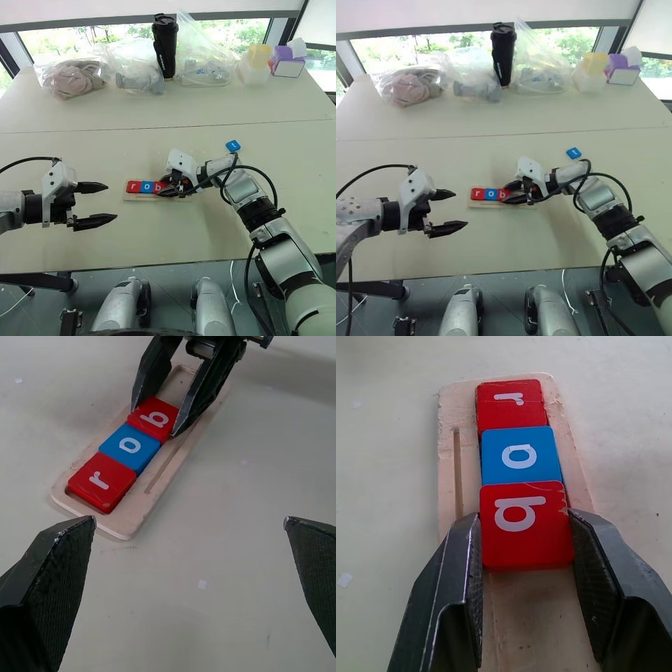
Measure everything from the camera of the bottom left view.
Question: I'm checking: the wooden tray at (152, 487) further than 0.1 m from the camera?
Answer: Yes.

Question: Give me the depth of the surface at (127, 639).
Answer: 13.0 cm.

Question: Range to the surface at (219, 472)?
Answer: 18.9 cm.

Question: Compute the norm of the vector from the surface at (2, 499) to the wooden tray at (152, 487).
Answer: 8.8 cm.

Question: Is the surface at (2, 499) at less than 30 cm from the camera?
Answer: Yes.

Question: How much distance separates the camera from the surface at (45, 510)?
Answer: 15.8 cm.

